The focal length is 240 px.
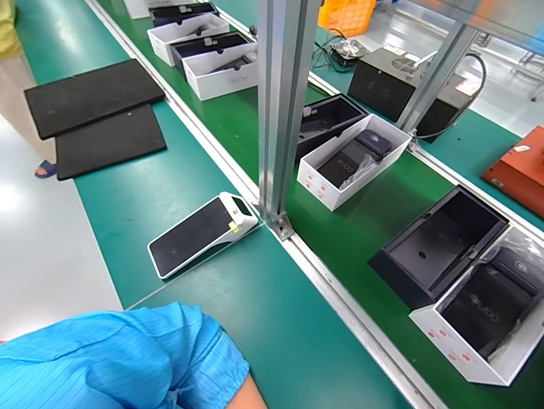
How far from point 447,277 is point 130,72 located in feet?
3.196

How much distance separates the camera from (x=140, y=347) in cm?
23.1

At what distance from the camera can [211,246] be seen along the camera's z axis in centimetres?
43.6

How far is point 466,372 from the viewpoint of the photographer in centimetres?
36.9

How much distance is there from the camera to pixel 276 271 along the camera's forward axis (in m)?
0.462

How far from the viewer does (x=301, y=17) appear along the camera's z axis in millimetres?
202

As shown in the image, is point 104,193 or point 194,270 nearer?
point 194,270

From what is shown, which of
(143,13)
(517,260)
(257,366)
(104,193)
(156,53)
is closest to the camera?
(257,366)

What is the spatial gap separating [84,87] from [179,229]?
0.581m

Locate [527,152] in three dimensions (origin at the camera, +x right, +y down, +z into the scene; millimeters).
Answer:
(606, -123, 564)

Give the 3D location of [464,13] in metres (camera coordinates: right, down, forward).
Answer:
(0.310, -0.307, 0.384)

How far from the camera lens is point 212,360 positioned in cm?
31.7

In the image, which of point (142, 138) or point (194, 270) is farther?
point (142, 138)

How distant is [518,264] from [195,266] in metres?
0.588

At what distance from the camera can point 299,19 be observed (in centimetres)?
20.2

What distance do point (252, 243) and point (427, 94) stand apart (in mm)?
517

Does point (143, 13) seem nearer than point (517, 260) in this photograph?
No

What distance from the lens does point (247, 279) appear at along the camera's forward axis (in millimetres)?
447

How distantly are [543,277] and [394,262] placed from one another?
262mm

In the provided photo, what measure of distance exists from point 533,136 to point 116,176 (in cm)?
101.9

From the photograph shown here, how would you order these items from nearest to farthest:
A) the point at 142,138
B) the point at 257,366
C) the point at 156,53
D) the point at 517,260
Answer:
1. the point at 257,366
2. the point at 517,260
3. the point at 142,138
4. the point at 156,53

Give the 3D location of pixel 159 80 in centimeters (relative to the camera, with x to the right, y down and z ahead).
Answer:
(-37.5, -41.1, 79.0)

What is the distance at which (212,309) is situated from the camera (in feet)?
1.356
